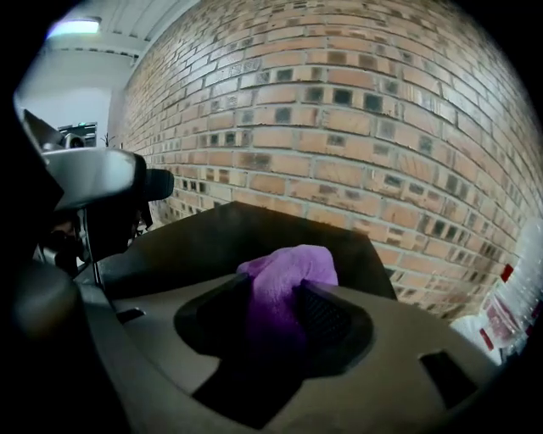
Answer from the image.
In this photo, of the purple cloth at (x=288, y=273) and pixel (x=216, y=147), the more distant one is pixel (x=216, y=147).
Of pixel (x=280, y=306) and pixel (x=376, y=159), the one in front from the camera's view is pixel (x=280, y=306).
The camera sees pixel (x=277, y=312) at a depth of seventy-one millimetres.
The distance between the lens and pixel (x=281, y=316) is seventy millimetres.
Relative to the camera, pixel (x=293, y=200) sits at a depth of three hundred forty-three millimetres.
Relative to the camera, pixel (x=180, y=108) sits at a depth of four hundred two millimetres.
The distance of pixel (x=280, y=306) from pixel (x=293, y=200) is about two hundred ninety-one millimetres.
